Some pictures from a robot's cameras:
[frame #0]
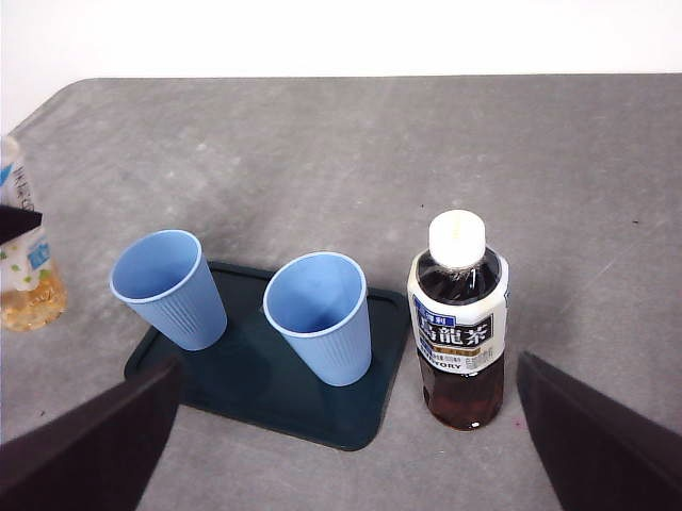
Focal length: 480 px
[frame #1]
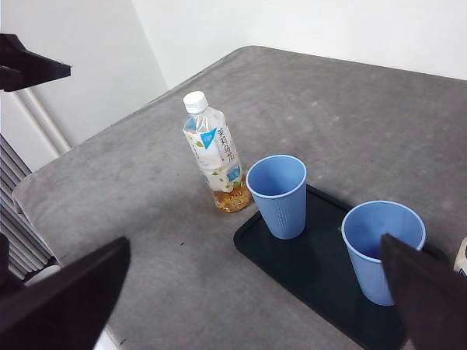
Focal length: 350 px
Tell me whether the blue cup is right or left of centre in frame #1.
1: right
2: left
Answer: 1
